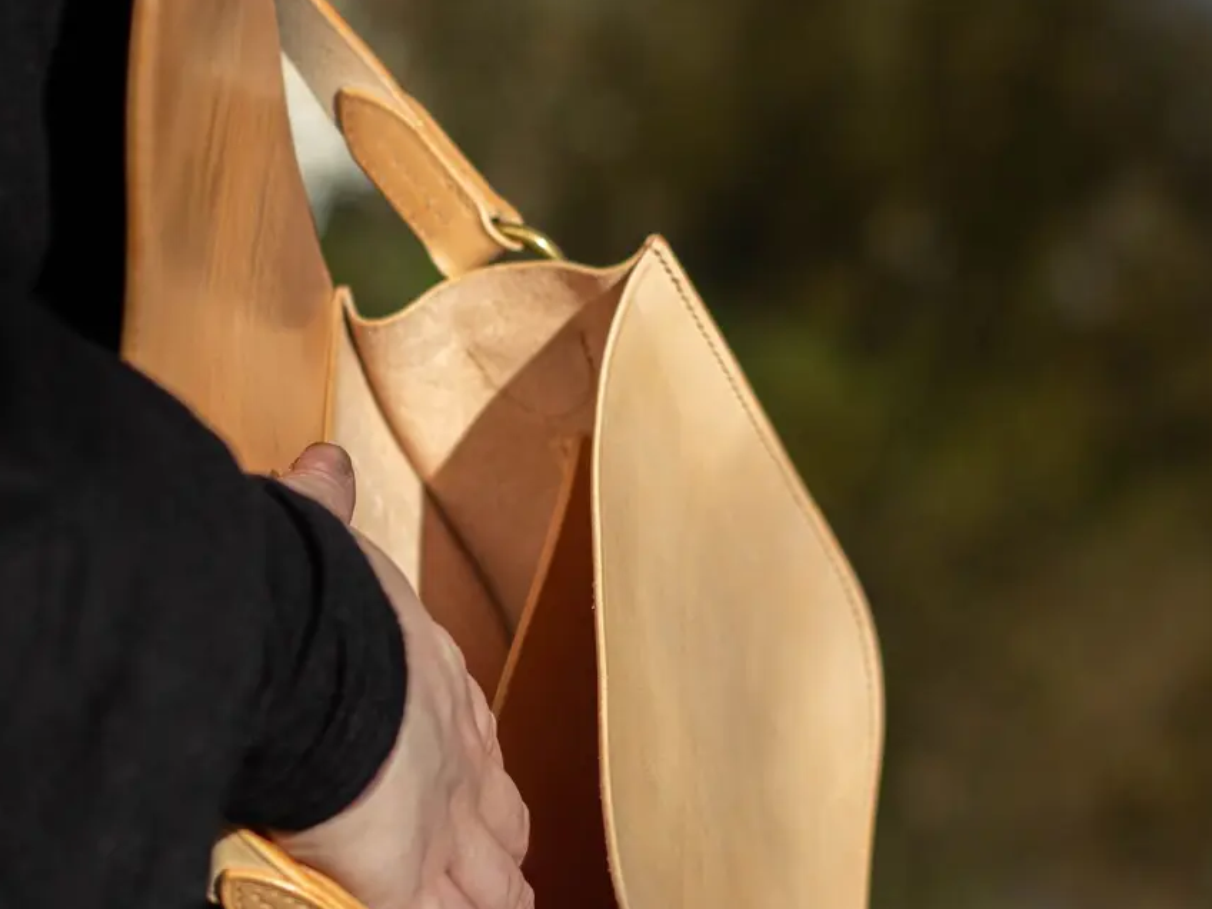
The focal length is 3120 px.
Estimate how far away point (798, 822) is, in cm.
117.9
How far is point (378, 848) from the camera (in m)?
0.930
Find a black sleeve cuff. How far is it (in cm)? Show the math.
Pixel: (318, 672)
Edge pixels: (309, 825), (325, 512)
Apparent size = sqrt((325 - 309)**2 + (825 - 512)**2) = 313 px
Physical size ~ 9.0 cm
Depth = focal length * physical size / apparent size = 3120 * 9.0 / 313 = 89.7 cm
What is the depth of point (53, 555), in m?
0.826
